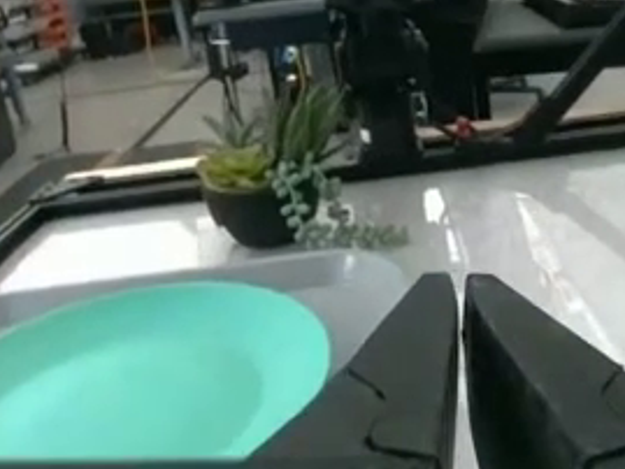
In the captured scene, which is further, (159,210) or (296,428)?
(159,210)

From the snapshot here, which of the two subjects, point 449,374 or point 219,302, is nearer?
point 449,374

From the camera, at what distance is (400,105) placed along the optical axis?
3.088ft

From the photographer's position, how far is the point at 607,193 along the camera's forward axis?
2.607 feet

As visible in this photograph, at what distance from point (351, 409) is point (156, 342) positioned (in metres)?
0.574

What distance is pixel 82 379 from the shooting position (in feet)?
1.917

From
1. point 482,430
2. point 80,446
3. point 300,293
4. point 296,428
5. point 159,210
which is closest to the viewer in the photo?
point 296,428

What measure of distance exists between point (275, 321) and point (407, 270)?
0.169 meters

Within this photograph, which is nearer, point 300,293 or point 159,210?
point 300,293

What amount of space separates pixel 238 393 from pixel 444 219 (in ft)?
1.223

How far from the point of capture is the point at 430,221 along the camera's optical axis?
2.687 ft

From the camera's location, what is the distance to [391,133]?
960 mm

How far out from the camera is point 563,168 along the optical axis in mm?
907

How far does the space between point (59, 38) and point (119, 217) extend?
555.0cm

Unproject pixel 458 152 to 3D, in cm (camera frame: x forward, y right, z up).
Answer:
(97.6, 19.4, 10.9)

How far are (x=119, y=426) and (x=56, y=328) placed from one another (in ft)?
0.486

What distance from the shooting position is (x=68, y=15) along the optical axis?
237.18 inches

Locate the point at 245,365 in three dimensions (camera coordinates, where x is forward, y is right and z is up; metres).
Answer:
(0.564, -0.047, -0.094)

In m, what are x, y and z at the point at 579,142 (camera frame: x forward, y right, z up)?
(0.953, 0.351, 0.120)

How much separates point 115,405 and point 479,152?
59.5cm

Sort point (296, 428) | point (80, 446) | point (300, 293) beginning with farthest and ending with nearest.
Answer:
point (300, 293), point (80, 446), point (296, 428)

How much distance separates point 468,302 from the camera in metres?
0.098

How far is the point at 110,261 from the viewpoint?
33.73 inches
